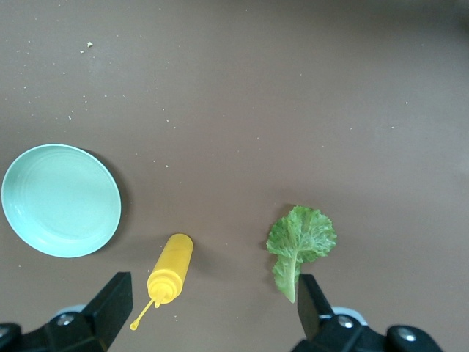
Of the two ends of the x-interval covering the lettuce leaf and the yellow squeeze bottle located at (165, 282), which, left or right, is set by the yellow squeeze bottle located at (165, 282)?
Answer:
left
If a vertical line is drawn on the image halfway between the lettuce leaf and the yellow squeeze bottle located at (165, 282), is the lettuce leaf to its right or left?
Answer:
right
